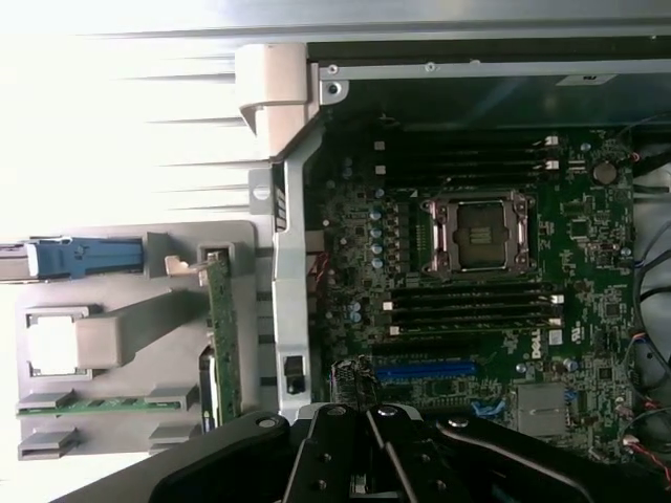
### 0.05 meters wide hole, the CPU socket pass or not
No

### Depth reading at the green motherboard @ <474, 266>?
It's about 0.362 meters away.

